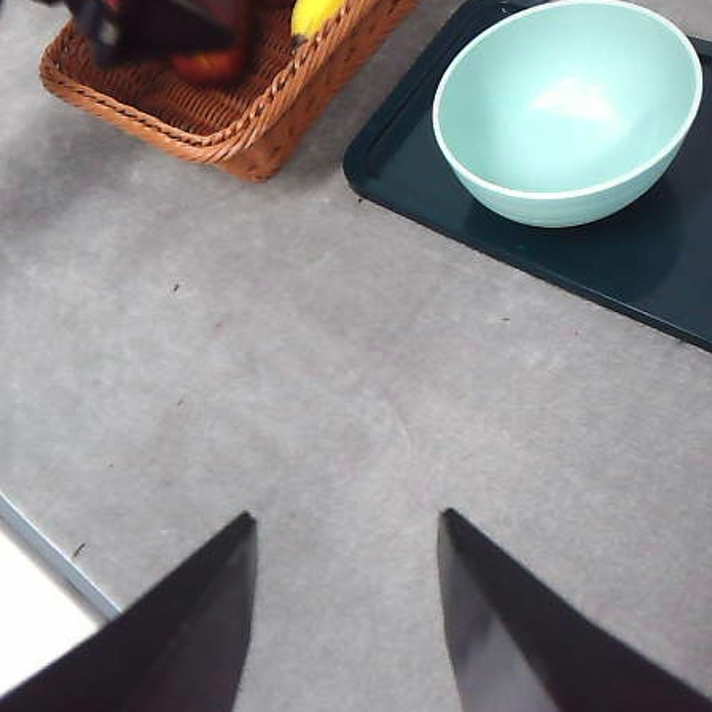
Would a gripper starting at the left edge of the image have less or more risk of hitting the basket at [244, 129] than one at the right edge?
more
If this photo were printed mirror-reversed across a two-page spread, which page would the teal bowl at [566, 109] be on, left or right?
left
